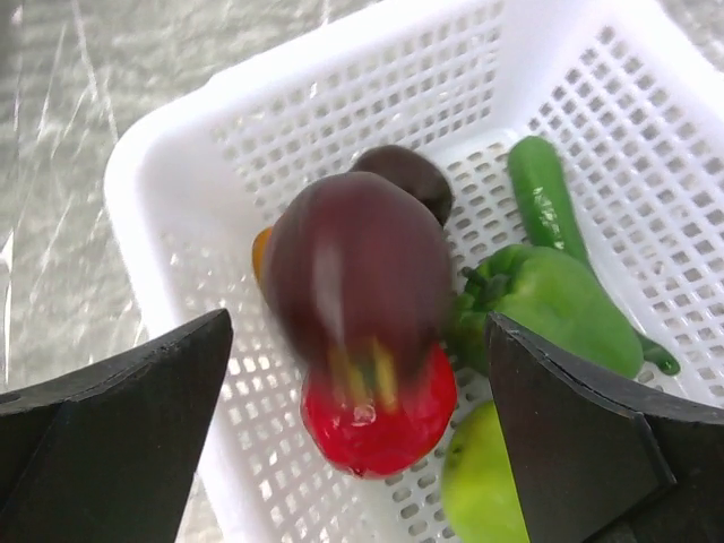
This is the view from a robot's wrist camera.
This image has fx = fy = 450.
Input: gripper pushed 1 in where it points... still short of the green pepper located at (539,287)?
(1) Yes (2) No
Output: (1) Yes
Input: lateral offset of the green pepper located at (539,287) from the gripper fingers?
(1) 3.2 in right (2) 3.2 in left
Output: (1) 3.2 in right
